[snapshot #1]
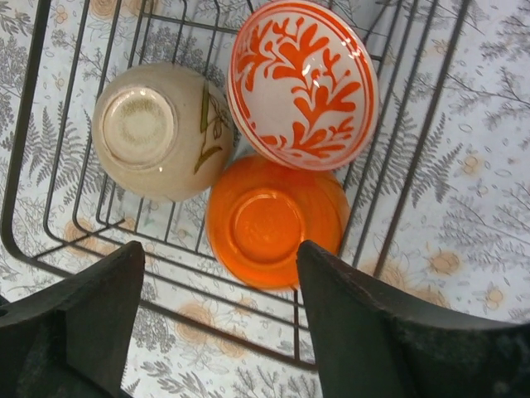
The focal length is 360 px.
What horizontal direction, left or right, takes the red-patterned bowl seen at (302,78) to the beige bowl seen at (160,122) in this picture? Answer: Left.
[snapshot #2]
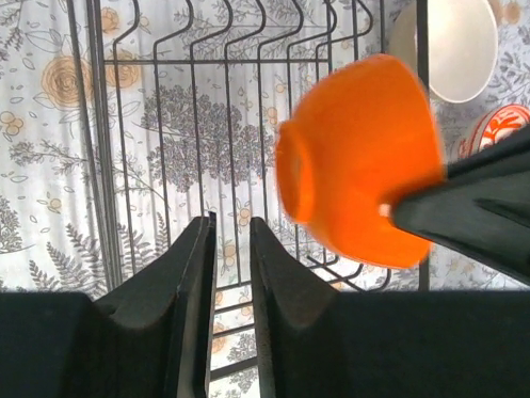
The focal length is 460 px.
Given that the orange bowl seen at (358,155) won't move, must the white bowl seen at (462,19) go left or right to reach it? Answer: Left.
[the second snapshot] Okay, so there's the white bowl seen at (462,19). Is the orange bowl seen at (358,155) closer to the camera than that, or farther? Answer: Closer.
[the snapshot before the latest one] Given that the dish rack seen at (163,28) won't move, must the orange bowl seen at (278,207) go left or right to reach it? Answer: Left.
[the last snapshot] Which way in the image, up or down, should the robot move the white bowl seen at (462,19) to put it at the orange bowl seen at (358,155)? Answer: Down.
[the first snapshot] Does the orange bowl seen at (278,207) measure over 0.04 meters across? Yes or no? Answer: Yes.
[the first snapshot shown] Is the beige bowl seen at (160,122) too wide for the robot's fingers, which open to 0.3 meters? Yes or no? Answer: No.
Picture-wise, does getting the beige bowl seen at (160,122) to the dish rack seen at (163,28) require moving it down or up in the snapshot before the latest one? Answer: Up.
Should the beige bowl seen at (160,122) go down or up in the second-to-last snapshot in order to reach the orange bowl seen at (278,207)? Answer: Down.
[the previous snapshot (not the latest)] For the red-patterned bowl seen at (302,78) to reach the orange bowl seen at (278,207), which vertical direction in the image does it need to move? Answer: Down.
